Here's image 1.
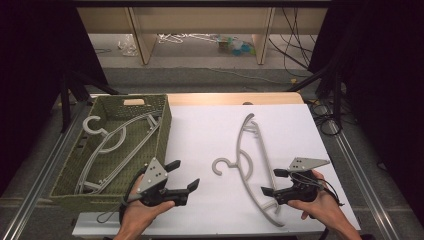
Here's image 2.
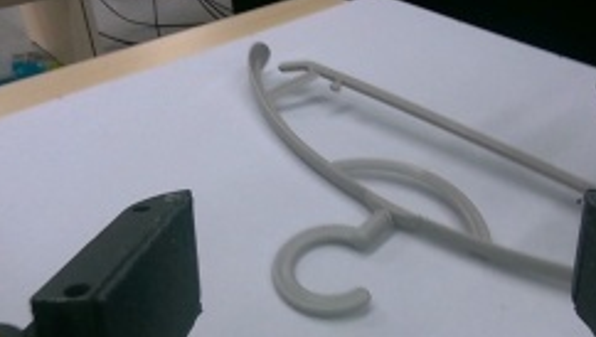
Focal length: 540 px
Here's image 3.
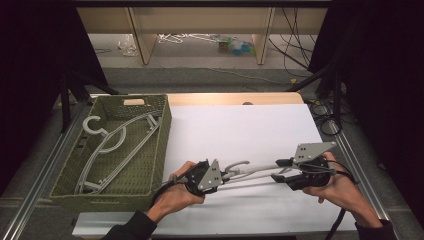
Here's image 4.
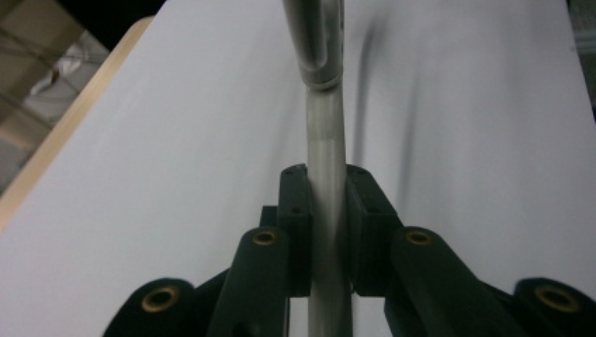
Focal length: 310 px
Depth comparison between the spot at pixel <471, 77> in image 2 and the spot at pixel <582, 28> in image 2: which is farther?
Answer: the spot at pixel <582, 28> in image 2
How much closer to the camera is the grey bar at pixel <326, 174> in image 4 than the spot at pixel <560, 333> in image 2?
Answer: 16.8 centimeters
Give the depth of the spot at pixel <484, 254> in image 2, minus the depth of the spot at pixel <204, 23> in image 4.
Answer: -10.8 centimeters
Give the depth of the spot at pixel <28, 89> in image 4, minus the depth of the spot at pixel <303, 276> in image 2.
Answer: 99.0 centimeters
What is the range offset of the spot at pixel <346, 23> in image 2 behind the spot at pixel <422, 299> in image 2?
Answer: 31.0 centimeters
